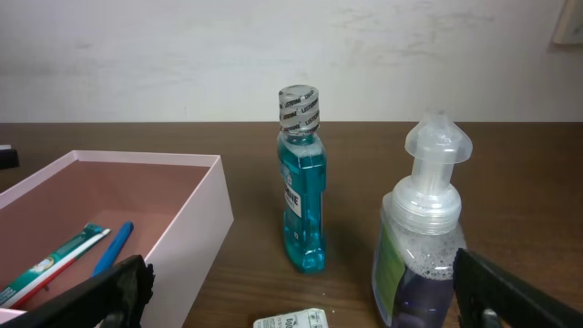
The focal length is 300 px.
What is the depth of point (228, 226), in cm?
35.5
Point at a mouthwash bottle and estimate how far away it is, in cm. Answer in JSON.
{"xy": [301, 147], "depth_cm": 23.1}
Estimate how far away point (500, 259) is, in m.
0.294
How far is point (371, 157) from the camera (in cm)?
48.6
